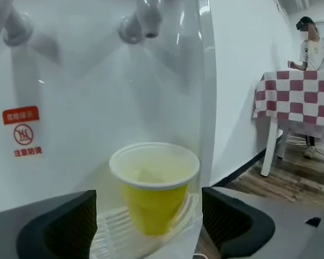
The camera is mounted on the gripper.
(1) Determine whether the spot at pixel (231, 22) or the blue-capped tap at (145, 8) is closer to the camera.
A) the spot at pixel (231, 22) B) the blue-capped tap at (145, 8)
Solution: B
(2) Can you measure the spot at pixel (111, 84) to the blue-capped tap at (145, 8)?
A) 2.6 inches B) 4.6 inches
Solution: A
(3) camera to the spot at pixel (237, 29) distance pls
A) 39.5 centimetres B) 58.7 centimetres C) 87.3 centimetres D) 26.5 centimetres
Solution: B
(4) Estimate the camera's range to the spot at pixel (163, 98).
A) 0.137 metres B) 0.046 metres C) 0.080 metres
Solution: A
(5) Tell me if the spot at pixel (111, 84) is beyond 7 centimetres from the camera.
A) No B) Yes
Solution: B
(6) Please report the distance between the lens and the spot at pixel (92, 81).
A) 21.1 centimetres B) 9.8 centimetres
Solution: B
